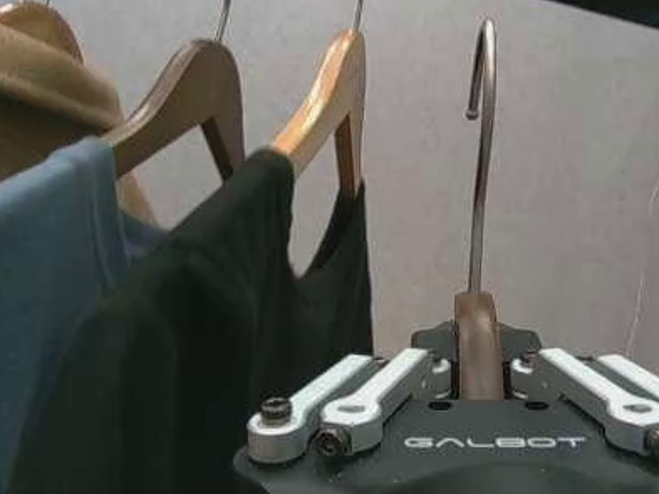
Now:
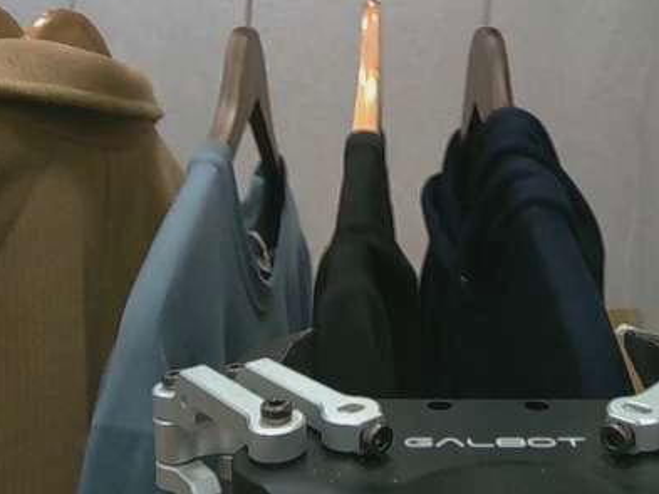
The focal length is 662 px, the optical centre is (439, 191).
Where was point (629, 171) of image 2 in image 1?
[632, 282]
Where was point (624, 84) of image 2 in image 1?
[637, 191]
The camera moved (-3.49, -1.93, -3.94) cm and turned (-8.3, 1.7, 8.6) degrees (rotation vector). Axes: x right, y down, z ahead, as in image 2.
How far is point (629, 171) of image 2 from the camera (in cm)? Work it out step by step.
Match in image 1: (632, 282)
Lens distortion: small
With the camera's turn undone = (632, 282) rotated by (8.3, -1.7, -8.6) degrees = (614, 158)
Parallax in x = 614 - 629 = -15 px
Pixels from centre = 614 - 439 = 175 px
Depth = (focal length * move right - pixels from centre * move ahead) / parallax = (662 * (-3.49) - 175 * (-3.94)) / (-15) = (-2310.38 - (-689.5)) / (-15) = -1620.88 / (-15) = 108.1 cm
